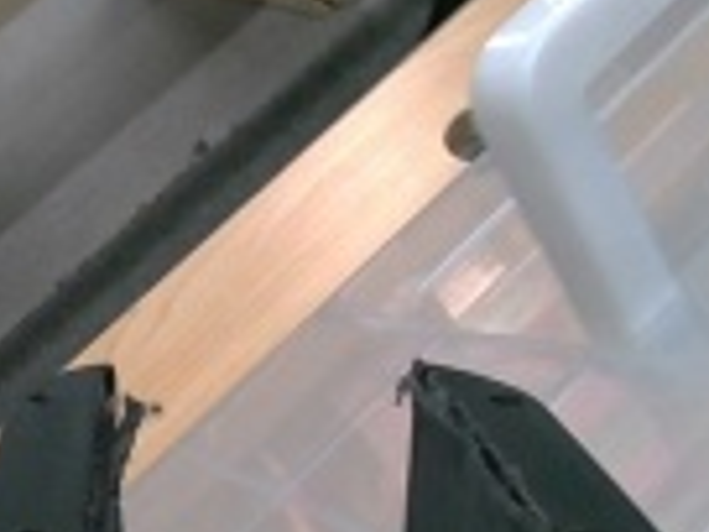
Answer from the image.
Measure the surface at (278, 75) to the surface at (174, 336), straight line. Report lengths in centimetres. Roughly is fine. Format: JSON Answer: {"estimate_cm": 133}
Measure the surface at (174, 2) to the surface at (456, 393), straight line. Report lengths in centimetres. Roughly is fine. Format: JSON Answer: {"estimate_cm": 208}
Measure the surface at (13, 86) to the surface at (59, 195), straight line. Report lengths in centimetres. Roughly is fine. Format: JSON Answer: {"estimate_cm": 40}
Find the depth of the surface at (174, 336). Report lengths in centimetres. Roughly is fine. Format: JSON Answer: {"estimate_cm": 54}
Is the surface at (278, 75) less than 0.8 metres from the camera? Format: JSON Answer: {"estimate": false}
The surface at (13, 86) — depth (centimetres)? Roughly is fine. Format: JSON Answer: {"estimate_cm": 208}
